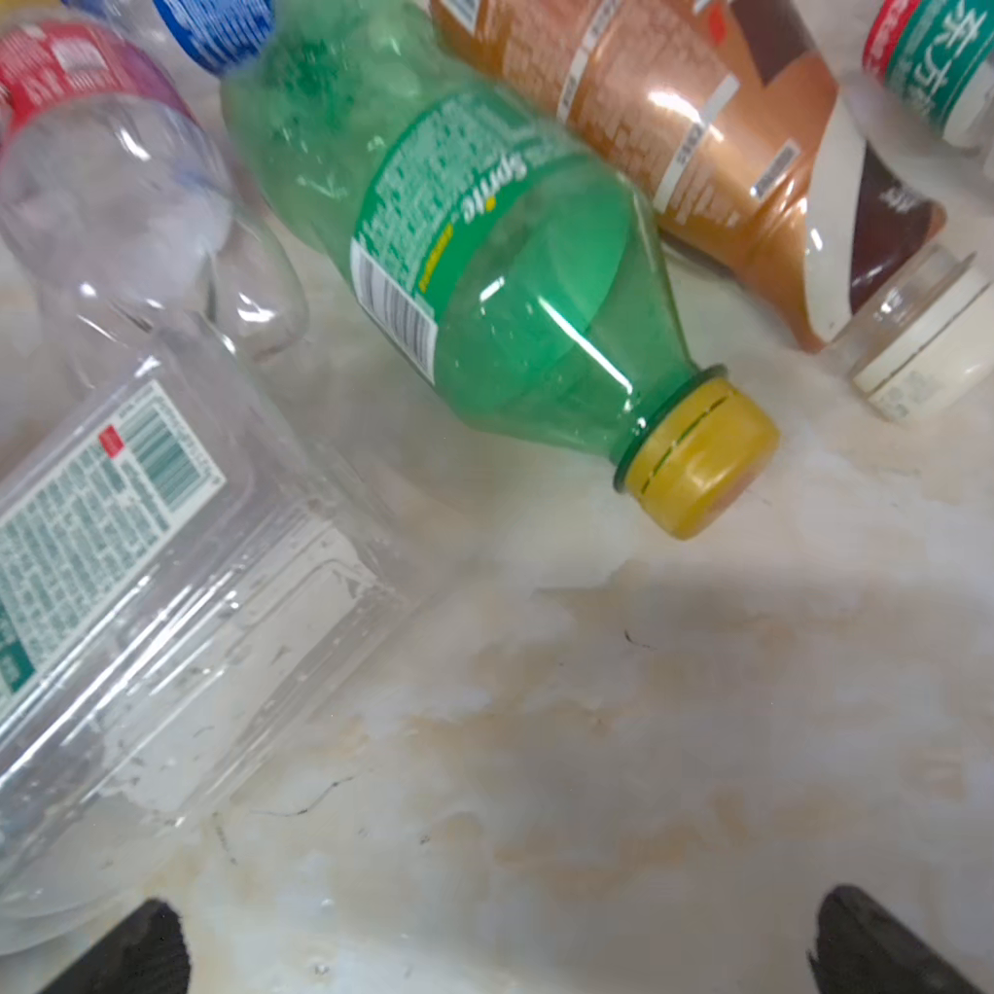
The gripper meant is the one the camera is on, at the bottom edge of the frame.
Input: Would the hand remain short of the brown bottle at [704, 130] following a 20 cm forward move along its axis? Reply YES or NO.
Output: NO
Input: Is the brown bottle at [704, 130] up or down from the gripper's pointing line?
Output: Up
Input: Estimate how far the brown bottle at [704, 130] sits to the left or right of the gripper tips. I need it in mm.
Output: Right by 47 mm
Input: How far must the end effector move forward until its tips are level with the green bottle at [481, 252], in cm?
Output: ~8 cm
